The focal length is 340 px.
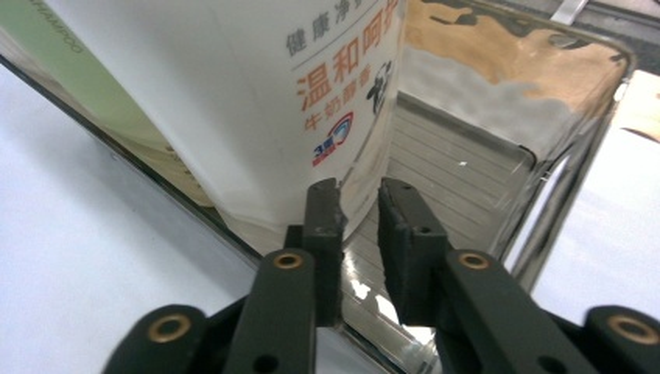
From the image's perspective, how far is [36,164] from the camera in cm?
22.7

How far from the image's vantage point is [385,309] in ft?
0.539

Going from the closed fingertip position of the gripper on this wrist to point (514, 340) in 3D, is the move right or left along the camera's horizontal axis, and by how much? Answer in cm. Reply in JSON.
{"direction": "right", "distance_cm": 1.9}

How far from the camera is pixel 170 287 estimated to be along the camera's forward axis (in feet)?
0.586

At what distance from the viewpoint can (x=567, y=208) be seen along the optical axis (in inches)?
4.14

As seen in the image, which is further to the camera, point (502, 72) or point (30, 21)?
point (502, 72)

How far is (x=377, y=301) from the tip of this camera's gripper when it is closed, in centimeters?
7.5

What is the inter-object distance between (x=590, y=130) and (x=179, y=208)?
20.3cm

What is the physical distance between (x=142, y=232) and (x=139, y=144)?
8.2cm

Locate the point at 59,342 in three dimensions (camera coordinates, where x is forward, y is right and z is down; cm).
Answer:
(17.0, -13.6, 7.9)

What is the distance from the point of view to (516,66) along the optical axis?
0.548 ft

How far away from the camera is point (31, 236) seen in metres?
0.201

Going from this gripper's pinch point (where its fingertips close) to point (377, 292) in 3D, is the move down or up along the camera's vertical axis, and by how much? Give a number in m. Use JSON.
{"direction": "down", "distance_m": 0.046}

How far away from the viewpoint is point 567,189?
10.8 cm

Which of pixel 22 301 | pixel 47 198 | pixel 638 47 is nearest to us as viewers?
pixel 22 301

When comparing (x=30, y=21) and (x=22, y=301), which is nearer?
(x=30, y=21)

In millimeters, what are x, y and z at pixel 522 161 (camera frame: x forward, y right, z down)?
(196, 113, -15)

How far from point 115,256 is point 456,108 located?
22.0 cm

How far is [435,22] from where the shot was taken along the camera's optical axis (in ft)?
0.578

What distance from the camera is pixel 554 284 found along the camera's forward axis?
16.4 cm

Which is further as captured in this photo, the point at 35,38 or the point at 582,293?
the point at 582,293

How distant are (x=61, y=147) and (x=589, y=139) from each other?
0.982 feet

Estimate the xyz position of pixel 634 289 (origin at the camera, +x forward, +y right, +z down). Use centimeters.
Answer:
(16.0, 14.5, 4.9)

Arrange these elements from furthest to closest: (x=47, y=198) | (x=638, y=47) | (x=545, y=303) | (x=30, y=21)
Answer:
(x=638, y=47) → (x=47, y=198) → (x=545, y=303) → (x=30, y=21)

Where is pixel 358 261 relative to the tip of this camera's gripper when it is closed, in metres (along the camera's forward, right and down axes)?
(0.065, 0.007, 0.032)

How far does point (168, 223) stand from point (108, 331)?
0.200 feet

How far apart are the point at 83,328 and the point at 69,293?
23 millimetres
